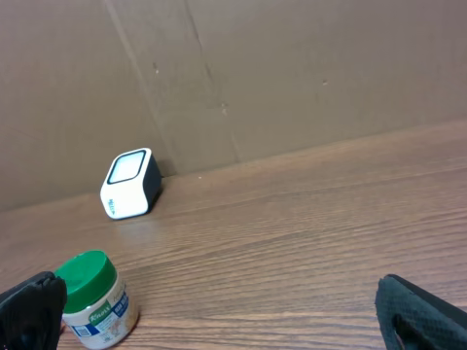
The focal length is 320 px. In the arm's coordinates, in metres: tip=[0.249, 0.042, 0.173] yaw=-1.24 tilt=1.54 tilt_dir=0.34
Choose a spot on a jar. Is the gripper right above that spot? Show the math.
Jar: at (100, 311)
Where the gripper would land: below the image
Error right in the image ≈ -0.173 m
Error up in the image ≈ 0.146 m
Image right, in the arm's axes = (cos(yaw), sin(yaw)) = (cos(-1.24), sin(-1.24)) = (0.325, -0.946)
Image up, in the arm's axes = (-sin(yaw), cos(yaw)) = (0.946, 0.325)
Move = error right × image right + error up × image up = -0.173 × (0.325, -0.946) + 0.146 × (0.946, 0.325) = (0.082, 0.211) m
Target = tip + move = (0.249, 0.042) + (0.082, 0.211) = (0.331, 0.253) m
Length of the move = √(0.082² + 0.211²) = 0.226 m
Lined up (within 0.02 m)? 0.226 ≥ 0.02, so no
